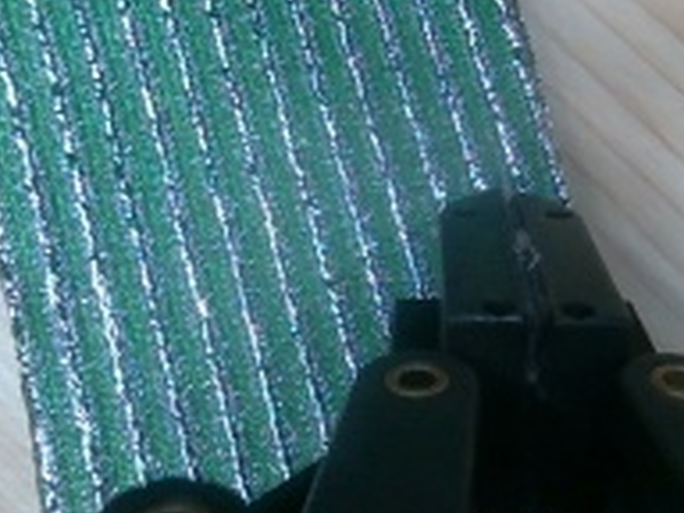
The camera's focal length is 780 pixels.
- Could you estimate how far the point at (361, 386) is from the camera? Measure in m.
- 0.074 m
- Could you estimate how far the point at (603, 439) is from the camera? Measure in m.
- 0.077 m
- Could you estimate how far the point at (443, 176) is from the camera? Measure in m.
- 0.110 m
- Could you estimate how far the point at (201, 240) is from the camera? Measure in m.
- 0.108 m
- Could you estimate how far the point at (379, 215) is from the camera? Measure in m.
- 0.109 m
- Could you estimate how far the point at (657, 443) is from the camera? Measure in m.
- 0.063 m
